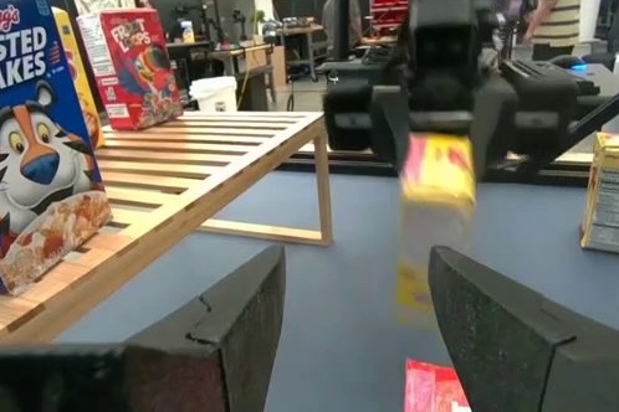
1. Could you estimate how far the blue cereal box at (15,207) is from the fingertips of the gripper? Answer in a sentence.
It's 148 mm.
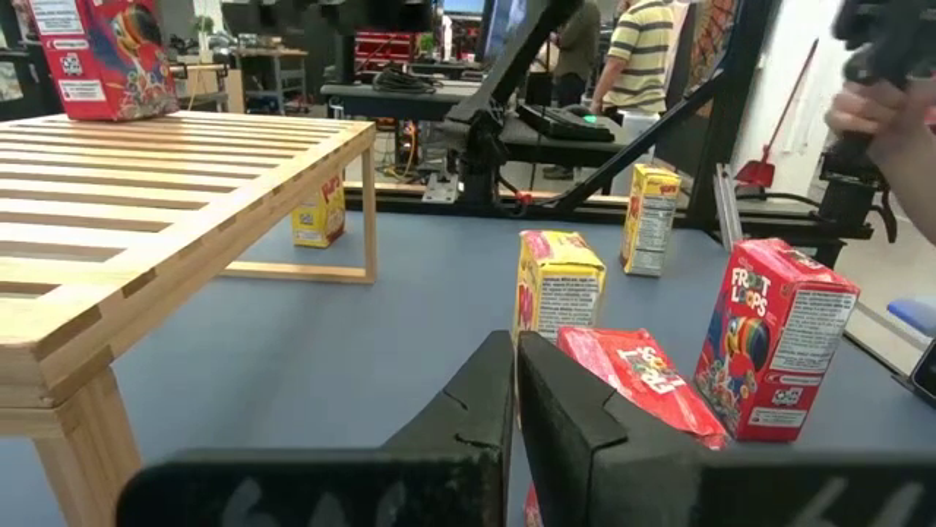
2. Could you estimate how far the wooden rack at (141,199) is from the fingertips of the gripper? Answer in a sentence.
It's 186 mm.
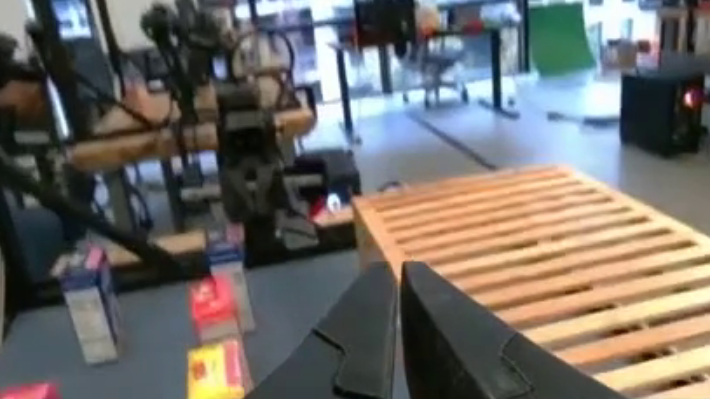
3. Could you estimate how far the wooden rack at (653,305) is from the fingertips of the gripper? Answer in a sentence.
It's 347 mm.
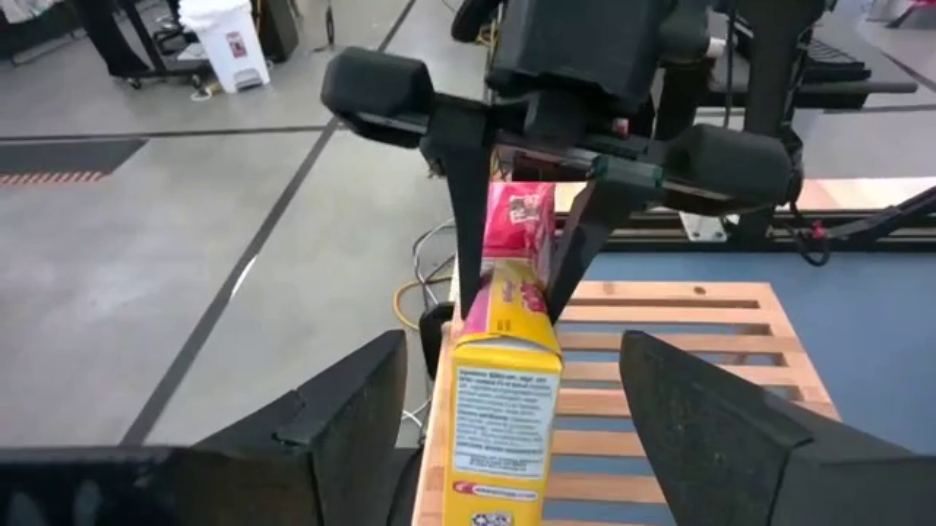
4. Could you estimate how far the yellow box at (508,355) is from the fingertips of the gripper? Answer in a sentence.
It's 59 mm.
